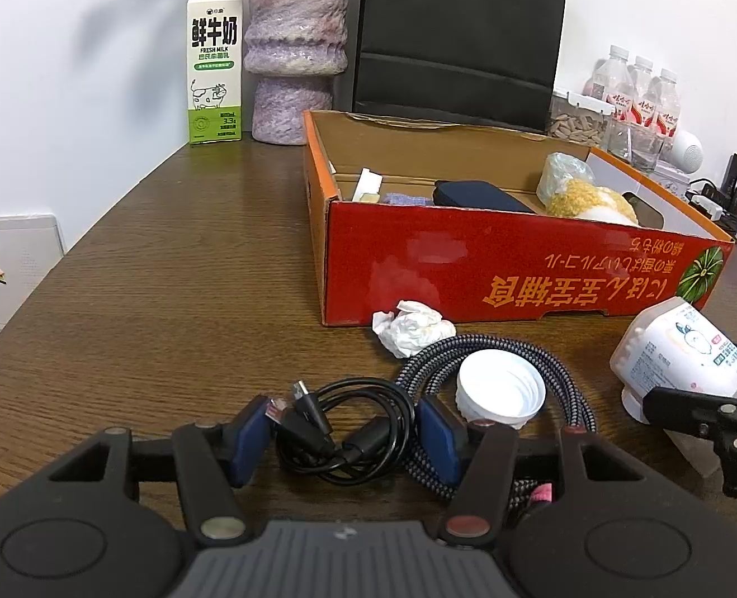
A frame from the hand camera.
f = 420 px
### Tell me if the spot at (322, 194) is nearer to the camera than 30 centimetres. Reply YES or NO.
YES

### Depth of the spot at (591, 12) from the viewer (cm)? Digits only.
48.4

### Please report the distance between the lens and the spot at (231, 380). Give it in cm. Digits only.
18.3

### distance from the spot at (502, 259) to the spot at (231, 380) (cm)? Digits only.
14.6

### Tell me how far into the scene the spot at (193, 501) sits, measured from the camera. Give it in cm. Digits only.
6.4

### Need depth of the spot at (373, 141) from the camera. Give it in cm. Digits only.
38.4

